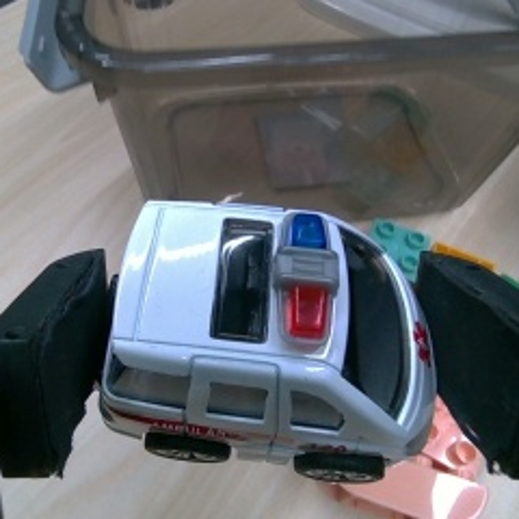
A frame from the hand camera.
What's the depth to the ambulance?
7.8cm.
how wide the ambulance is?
5.7cm.
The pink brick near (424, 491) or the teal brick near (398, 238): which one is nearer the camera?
The pink brick.
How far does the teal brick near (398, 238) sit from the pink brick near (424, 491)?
12.6cm.
